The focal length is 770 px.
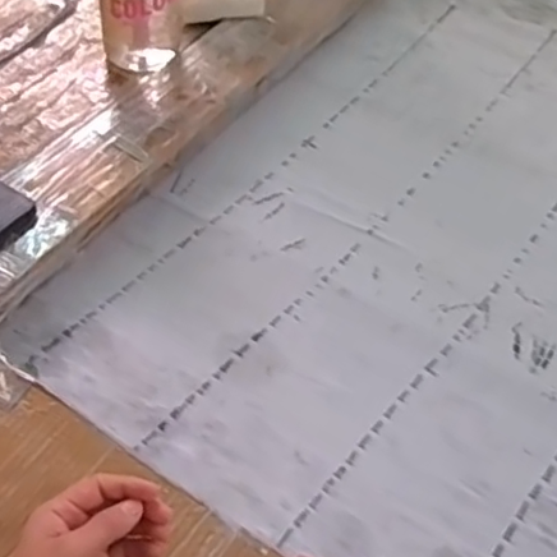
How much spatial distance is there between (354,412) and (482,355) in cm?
12.5

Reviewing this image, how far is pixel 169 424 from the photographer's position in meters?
0.586

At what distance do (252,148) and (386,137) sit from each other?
143mm

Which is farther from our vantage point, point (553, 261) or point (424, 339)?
point (553, 261)

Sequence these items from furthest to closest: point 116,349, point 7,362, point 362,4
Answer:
point 362,4
point 116,349
point 7,362

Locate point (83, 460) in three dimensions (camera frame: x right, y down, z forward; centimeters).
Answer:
(-13.5, 12.6, 52.1)

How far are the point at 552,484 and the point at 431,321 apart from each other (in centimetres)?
16.3

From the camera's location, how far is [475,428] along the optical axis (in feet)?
2.007

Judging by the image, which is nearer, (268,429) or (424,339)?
(268,429)

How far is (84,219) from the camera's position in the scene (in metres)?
0.657

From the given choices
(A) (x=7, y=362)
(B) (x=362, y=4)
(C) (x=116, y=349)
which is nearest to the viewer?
(A) (x=7, y=362)

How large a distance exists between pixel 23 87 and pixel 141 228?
0.681 feet

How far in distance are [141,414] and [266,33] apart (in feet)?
1.503

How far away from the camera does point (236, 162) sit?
79.2cm

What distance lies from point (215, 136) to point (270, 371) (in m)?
0.298

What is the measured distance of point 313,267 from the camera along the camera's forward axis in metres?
0.710

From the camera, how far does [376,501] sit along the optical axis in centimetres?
56.1

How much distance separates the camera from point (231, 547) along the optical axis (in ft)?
1.627

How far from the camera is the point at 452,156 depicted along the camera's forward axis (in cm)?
82.1

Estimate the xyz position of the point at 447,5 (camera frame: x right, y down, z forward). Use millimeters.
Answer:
(213, -347, 1016)

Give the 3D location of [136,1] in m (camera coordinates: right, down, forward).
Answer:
(-0.139, -0.270, 0.747)

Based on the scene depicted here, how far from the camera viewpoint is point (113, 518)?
0.446 metres
